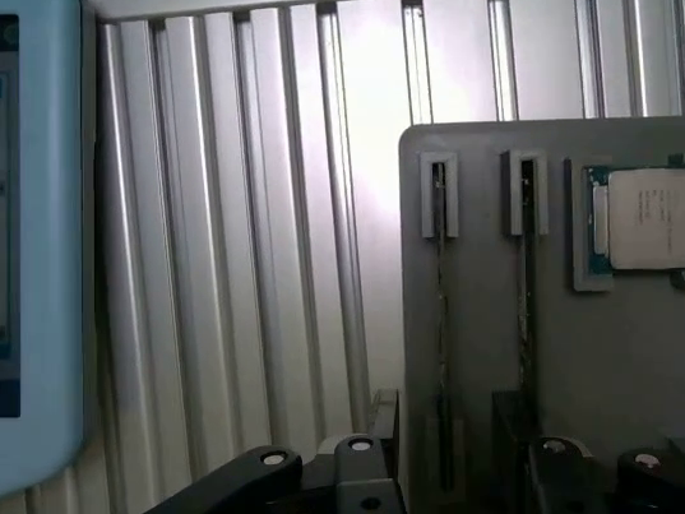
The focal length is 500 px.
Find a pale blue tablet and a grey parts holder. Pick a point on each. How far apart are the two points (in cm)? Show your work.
Pale blue tablet: at (46, 26), depth ≈ 20.3 cm
Grey parts holder: at (647, 357), depth ≈ 22.4 cm
Difference across the image ≈ 29.2 cm
Depth difference = 22.4 - 20.3 = 2.1 cm
Straight-line distance = sqrt(difference across the image^2 + depth difference^2) = sqrt(29.2^2 + 2.1^2) = 29.3 cm
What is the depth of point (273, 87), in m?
0.236
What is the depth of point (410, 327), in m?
0.226
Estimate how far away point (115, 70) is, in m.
0.236
